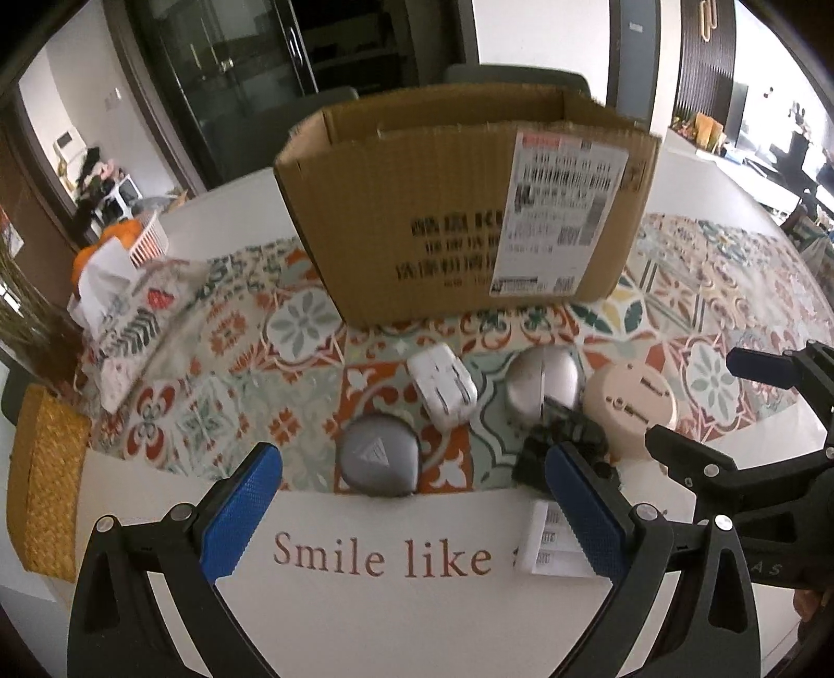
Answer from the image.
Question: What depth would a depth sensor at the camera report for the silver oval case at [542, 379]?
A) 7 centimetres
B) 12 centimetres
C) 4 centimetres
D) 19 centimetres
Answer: D) 19 centimetres

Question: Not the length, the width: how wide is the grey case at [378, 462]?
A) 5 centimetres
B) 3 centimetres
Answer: A) 5 centimetres

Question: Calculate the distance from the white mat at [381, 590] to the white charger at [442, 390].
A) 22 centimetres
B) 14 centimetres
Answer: B) 14 centimetres

